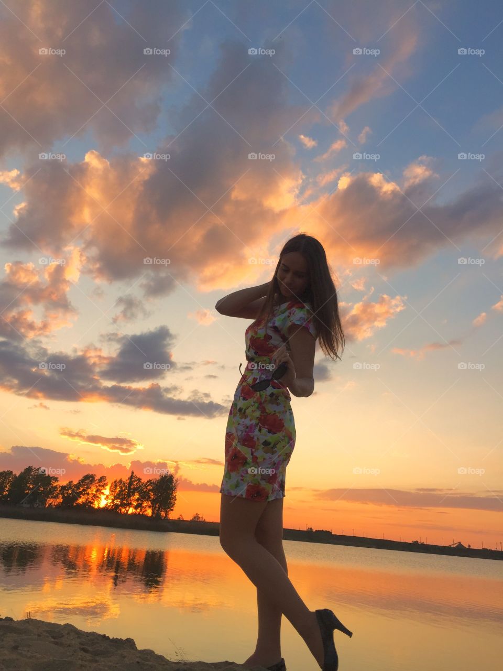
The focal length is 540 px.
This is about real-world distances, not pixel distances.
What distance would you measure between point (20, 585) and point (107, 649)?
2.87m

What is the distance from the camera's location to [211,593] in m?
6.07

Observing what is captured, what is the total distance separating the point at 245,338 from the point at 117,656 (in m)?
1.53

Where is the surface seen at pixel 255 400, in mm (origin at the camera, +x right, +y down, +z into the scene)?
(20, 292, 2430)

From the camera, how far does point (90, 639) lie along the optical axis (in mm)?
2732

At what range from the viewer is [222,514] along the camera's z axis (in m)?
2.43

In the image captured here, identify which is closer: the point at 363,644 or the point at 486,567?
the point at 363,644

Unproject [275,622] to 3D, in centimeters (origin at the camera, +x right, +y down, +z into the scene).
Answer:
(11, 130, 247)

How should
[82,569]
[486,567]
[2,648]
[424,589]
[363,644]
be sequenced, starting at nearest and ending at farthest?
[2,648], [363,644], [82,569], [424,589], [486,567]

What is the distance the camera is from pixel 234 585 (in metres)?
7.11

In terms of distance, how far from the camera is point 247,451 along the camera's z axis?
2377 mm

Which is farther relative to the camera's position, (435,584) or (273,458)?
(435,584)

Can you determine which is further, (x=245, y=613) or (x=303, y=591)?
(x=303, y=591)

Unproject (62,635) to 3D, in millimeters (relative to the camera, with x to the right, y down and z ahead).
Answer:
(-936, 1479, 2686)

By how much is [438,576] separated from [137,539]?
39.0ft

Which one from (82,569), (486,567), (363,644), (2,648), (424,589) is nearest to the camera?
(2,648)

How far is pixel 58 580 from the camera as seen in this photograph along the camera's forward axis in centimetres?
559

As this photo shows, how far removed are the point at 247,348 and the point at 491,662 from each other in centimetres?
368

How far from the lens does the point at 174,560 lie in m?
10.8

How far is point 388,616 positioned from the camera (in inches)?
235

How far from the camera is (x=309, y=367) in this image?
2410mm

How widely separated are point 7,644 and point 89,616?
6.06 feet

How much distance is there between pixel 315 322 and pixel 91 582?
179 inches
